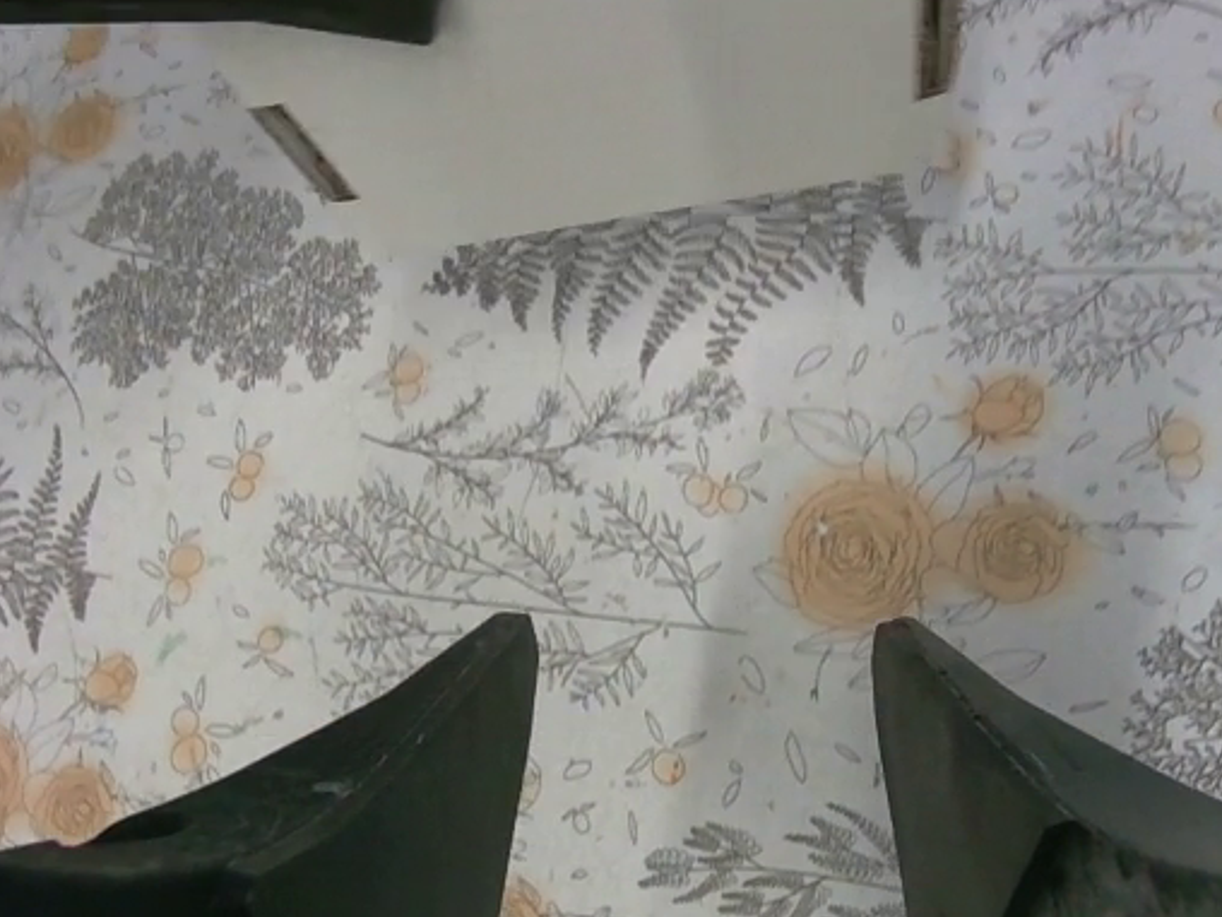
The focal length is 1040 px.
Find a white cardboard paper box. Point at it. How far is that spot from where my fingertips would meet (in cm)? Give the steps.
Where the fingertips would meet: at (701, 643), depth ≈ 14.9 cm
White cardboard paper box: at (665, 68), depth ≈ 18.4 cm
Forward = object depth - fingertip depth = 18.4 - 14.9 = 3.5 cm
Right of the fingertips ≈ -0.7 cm
Down from the fingertips ≈ -9.8 cm
Distance = sqrt(forward^2 + right^2 + down^2) = sqrt(3.5^2 + (-0.7)^2 + (-9.8)^2) = 10.4 cm
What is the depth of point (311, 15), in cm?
16.2
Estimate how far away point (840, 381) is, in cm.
29.7
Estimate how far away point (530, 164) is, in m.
0.207
